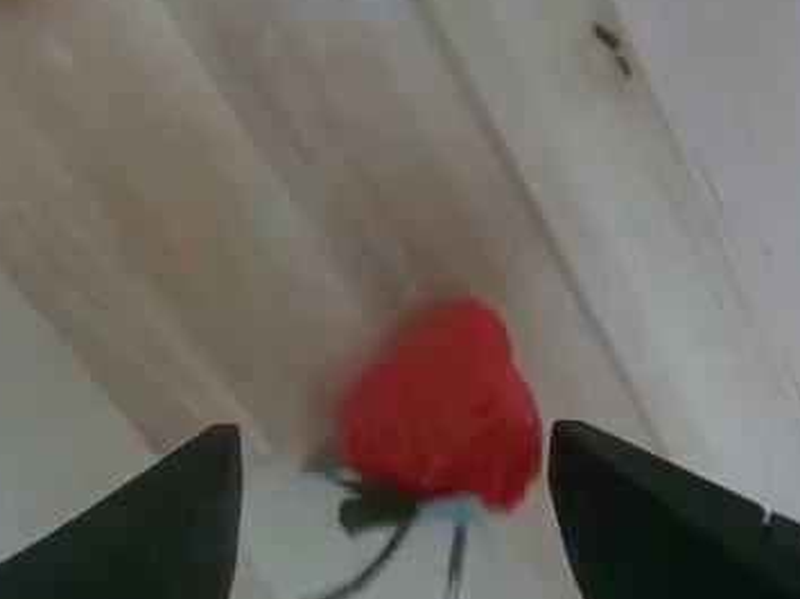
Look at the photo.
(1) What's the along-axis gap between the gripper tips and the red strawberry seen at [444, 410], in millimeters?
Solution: 15
